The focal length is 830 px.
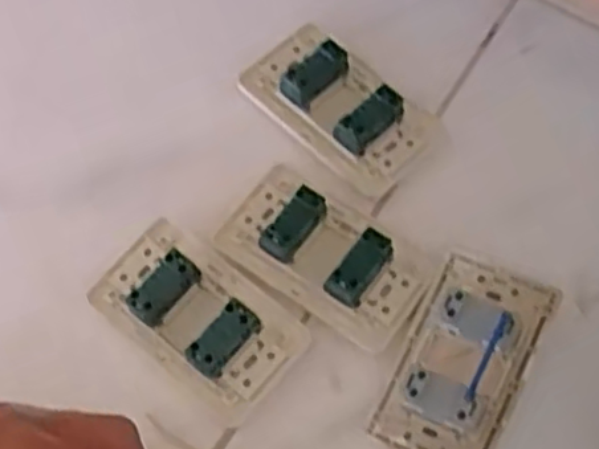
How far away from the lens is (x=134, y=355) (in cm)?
51.0

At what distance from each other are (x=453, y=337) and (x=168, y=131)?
0.22 meters

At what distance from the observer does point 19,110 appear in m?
0.54

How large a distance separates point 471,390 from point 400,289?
0.08 meters

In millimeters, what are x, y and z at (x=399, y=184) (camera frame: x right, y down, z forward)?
(60, -24, 494)

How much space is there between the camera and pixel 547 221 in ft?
1.59

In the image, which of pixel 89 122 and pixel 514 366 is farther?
pixel 89 122

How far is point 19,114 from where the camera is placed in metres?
0.54

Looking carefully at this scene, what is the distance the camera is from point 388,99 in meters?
0.49

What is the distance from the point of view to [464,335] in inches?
17.77

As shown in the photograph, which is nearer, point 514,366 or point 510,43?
point 514,366

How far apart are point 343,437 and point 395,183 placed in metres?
0.15

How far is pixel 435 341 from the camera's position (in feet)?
1.49

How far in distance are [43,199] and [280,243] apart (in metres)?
0.16

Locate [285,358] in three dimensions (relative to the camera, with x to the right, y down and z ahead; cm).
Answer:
(-0.8, 7.4, 46.0)

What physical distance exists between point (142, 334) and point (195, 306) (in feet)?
0.11

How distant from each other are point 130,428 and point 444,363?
0.22 metres

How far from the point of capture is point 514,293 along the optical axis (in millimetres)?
456

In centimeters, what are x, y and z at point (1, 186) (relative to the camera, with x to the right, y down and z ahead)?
(-18.6, -2.4, 52.7)

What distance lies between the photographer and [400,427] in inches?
17.42

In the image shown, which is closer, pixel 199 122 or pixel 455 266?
pixel 455 266
